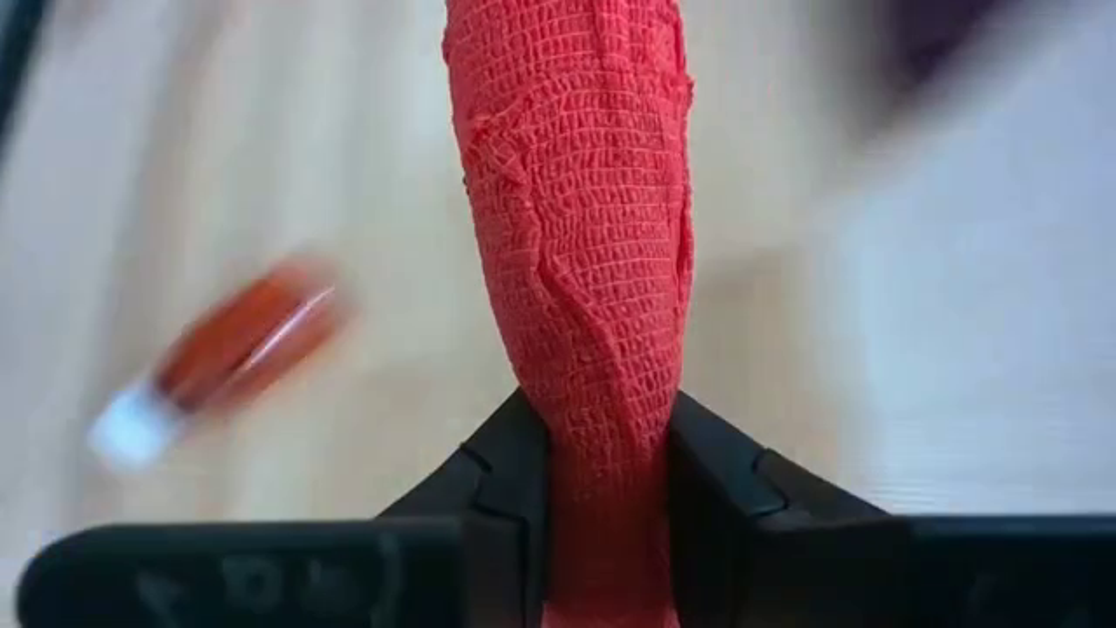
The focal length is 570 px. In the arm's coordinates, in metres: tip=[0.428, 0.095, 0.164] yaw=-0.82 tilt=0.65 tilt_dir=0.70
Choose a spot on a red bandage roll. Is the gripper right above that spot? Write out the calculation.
Red bandage roll: at (590, 457)
Going straight down, the gripper lands at: (611, 412)
Gap right in the image ≈ -0.007 m
Gap up in the image ≈ -0.010 m
Image right, in the arm's axes = (cos(yaw), sin(yaw)) = (cos(-0.82), sin(-0.82)) = (0.682, -0.731)
Image up, in the arm's axes = (-sin(yaw), cos(yaw)) = (0.731, 0.682)
Move = gap right × image right + gap up × image up = -0.007 × (0.682, -0.731) + (-0.010) × (0.731, 0.682) = (-0.012, -0.002) m
New position = tip + move = (0.428, 0.095) + (-0.012, -0.002) = (0.416, 0.093) m
Distance to move = √((-0.012)² + (-0.002)²) = 0.012 m
Lined up (within 0.02 m)? 0.012 < 0.02, so yes
